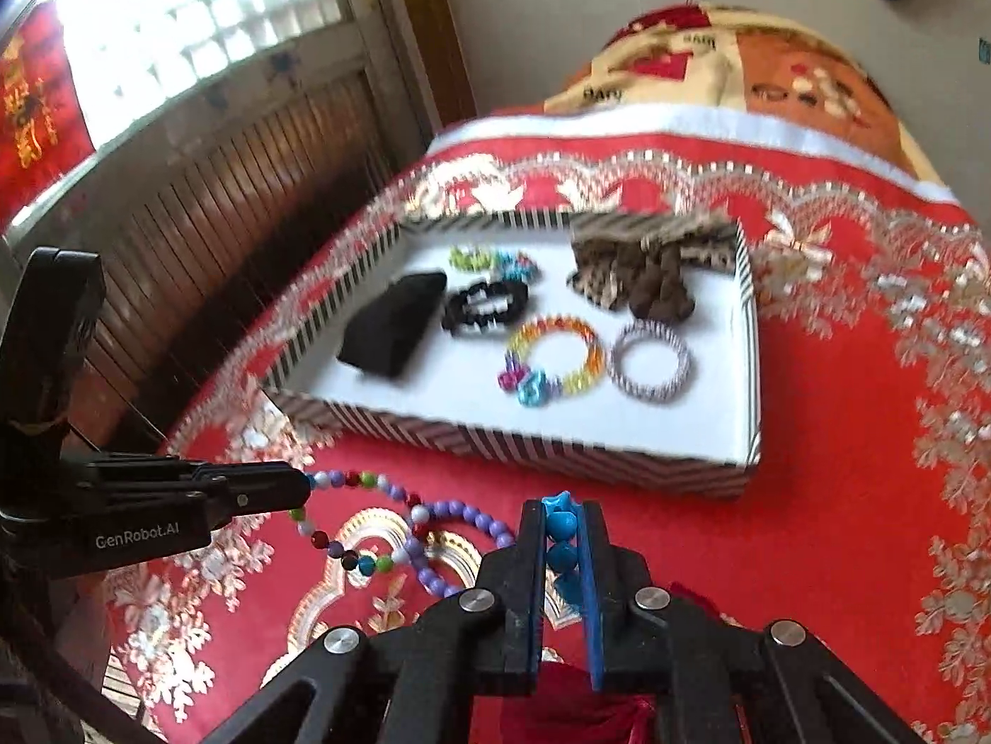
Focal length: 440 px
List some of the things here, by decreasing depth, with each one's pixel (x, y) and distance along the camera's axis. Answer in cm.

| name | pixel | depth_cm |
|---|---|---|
| black hair tie | [459, 313] | 31.8 |
| grey bracelet | [639, 329] | 28.3 |
| striped white box | [726, 475] | 19.0 |

